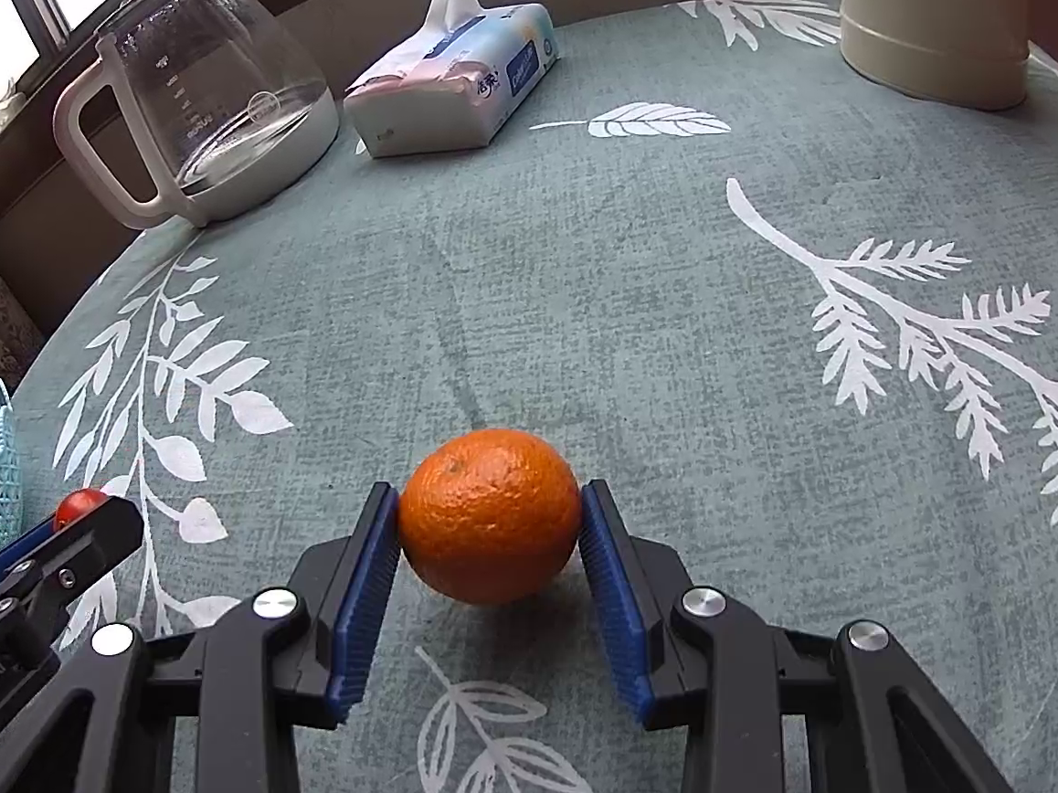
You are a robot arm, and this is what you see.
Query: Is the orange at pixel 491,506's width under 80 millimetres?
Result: yes
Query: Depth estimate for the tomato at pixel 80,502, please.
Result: 142 millimetres
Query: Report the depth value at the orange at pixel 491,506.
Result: 105 millimetres
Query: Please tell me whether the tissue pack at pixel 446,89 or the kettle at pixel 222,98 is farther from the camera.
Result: the kettle
